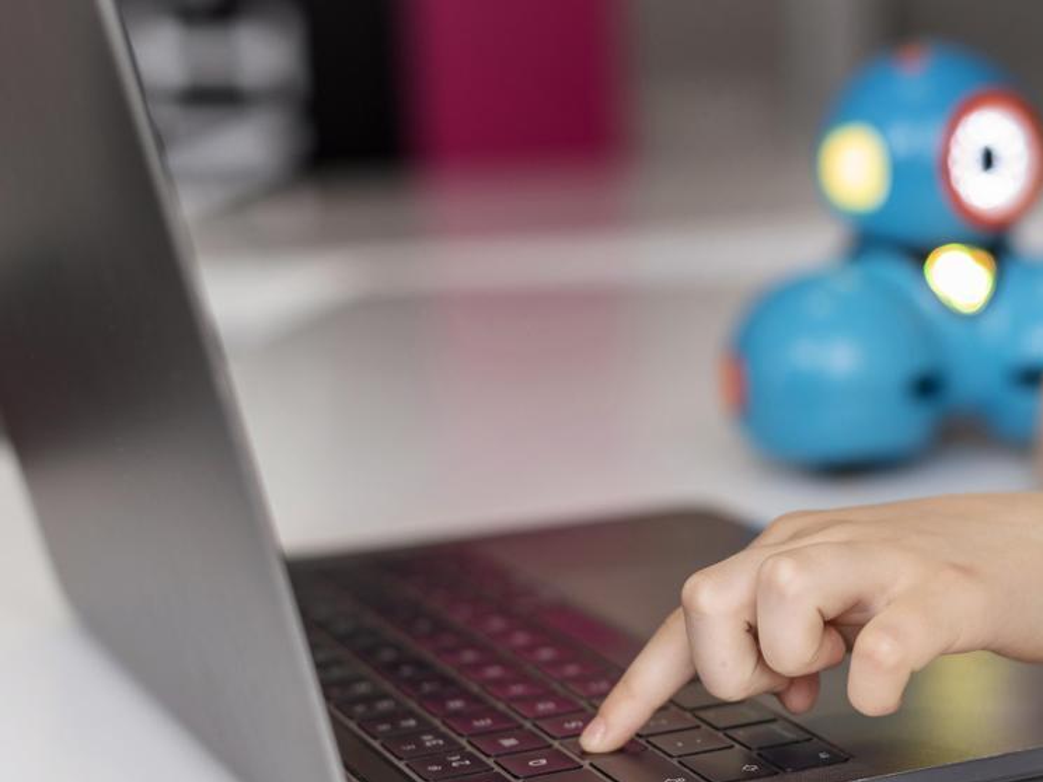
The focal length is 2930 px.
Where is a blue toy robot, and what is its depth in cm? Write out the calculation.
Location: (914, 276)
Endpoints: (847, 465), (991, 65)
Apparent size = √((991 - 847)² + (465 - 65)²) = 425 px
Real size ≈ 15.1 cm
Distance = focal length × real size / apparent size = 2930 × 15.1 / 425 = 104.1 cm
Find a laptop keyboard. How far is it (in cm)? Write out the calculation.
Location: (506, 701)
Endpoints: (310, 641), (840, 761)
Apparent size = √((840 - 310)² + (761 - 641)²) = 543 px
Real size ≈ 13.0 cm
Distance = focal length × real size / apparent size = 2930 × 13.0 / 543 = 70.1 cm
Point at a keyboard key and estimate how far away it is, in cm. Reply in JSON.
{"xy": [646, 772], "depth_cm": 64.7}
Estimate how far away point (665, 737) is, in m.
0.669
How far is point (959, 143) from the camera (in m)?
1.042
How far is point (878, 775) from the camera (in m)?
0.643
